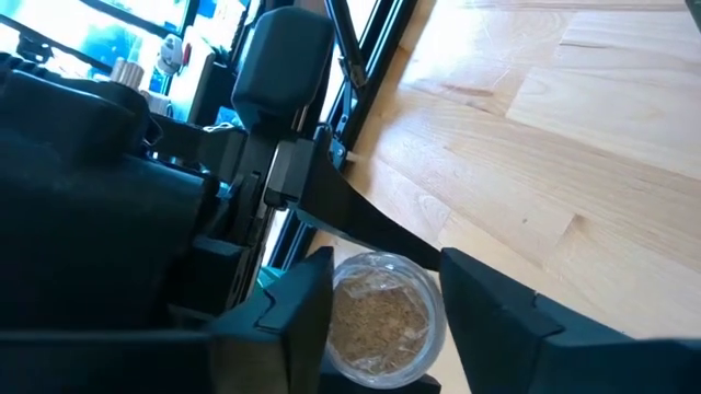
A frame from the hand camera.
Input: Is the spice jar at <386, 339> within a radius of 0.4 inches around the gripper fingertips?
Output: no
